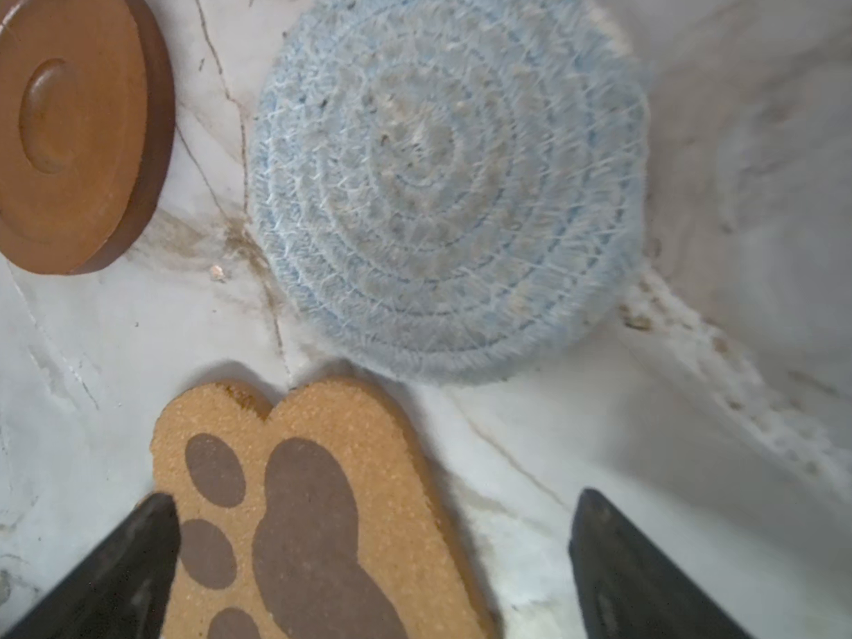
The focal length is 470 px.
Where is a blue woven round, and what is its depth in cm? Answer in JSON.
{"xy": [447, 134], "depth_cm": 11.5}
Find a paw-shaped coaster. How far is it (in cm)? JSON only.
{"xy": [322, 576], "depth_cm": 13.1}
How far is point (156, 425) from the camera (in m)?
0.156
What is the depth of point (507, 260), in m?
0.110
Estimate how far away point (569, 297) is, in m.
0.104
